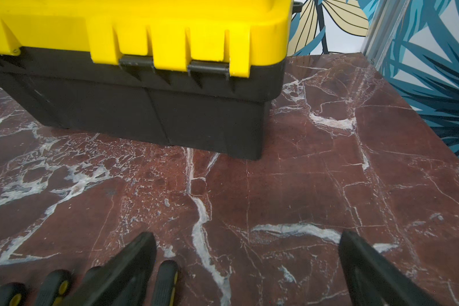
tool tip to the yellow lid near (125, 51), in tool frame
Tell me briefly. -> 8.6 cm to the left, 7.4 cm up and 8.2 cm forward, gripper frame.
